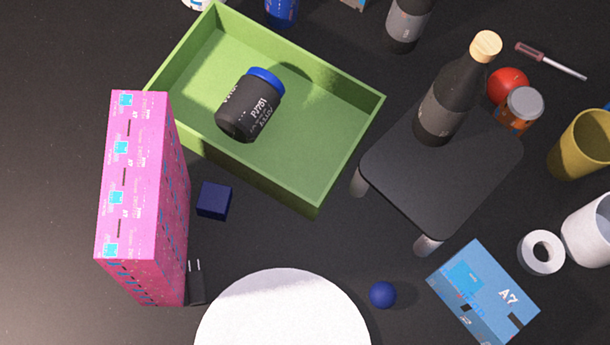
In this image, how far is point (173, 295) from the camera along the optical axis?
0.854m

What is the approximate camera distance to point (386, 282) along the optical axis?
947 millimetres

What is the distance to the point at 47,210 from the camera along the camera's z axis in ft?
3.200

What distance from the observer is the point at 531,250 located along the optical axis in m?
0.993

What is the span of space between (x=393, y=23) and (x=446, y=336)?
0.470 m

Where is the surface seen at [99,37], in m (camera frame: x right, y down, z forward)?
(-0.323, -0.213, 1.073)

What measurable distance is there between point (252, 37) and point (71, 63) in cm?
28.3

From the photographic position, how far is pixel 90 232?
38.18 inches

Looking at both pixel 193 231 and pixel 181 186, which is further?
pixel 193 231

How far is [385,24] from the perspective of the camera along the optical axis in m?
1.073

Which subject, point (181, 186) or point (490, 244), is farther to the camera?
point (490, 244)

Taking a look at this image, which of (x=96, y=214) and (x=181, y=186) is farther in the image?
(x=96, y=214)

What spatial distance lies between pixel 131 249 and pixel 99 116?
43.6 cm

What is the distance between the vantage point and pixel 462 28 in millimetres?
1131

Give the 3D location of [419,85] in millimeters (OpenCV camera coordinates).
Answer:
(183, -140, 1090)

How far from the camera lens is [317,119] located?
1052 mm

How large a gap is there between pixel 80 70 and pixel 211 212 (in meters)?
0.319

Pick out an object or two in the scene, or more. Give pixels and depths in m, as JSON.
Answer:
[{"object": "block", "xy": [214, 201], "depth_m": 0.956}]
